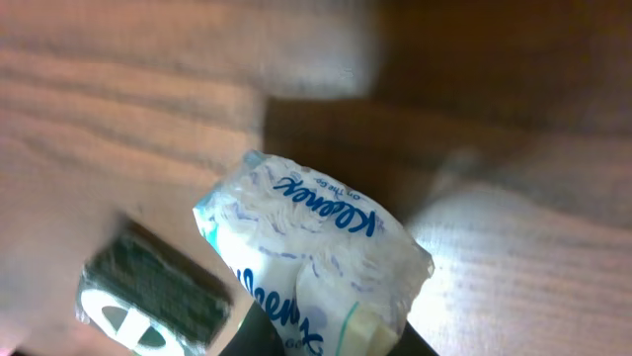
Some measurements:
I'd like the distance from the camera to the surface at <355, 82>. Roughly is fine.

The range from the camera to the surface at <355, 82> is 3in.

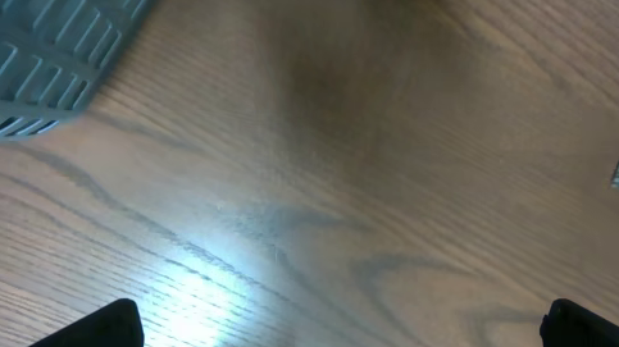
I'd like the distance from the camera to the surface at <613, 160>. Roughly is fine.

The range from the camera to the surface at <613, 160> is 14in.

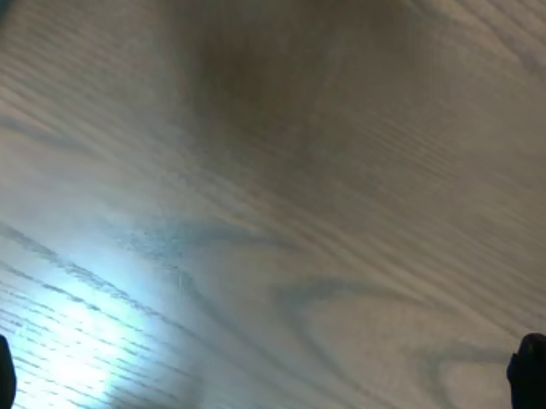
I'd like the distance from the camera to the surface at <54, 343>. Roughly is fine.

The range from the camera to the surface at <54, 343> is 13in.

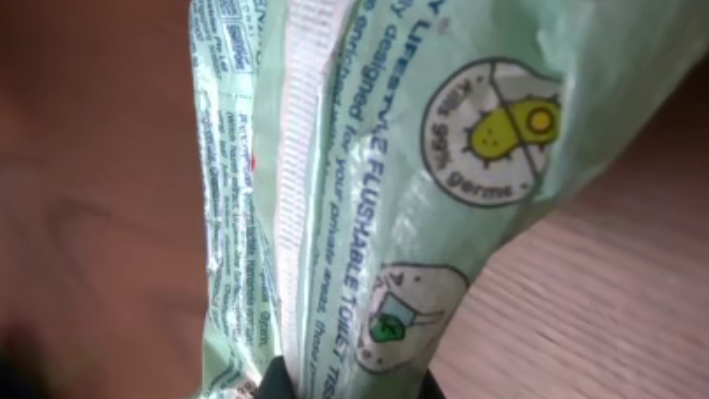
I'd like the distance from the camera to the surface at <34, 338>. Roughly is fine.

The range from the camera to the surface at <34, 338> is 16in.

